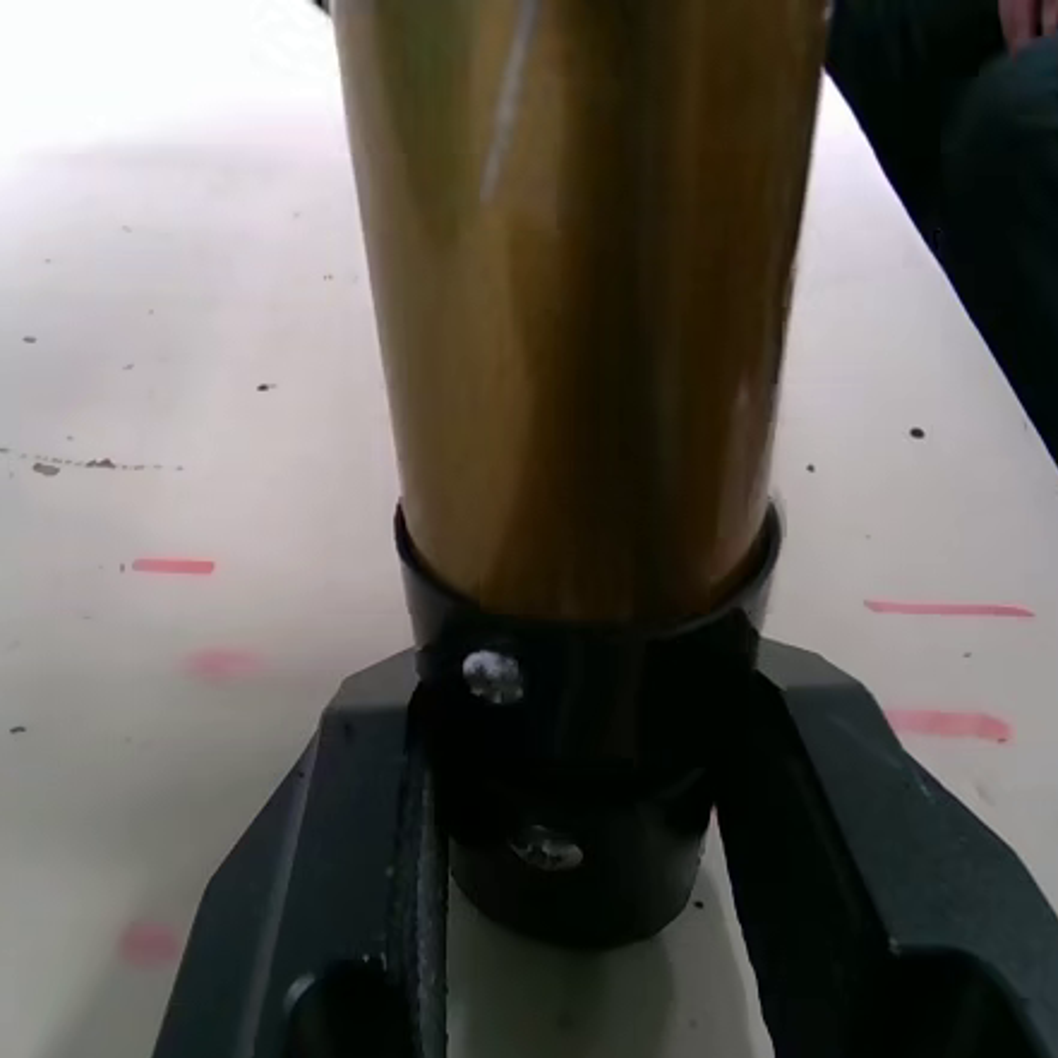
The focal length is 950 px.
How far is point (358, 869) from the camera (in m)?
0.06
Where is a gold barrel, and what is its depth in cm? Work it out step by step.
Position in the image: (605, 430)
Edge pixels: (377, 310), (785, 310)
Size in the image = 785 - 377 = 408 px
Physical size ~ 2.6 cm
Distance = focal length * physical size / size in the image = 950 * 2.6 / 408 = 6.1 cm
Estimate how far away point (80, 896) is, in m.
0.09
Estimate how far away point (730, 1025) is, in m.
0.09
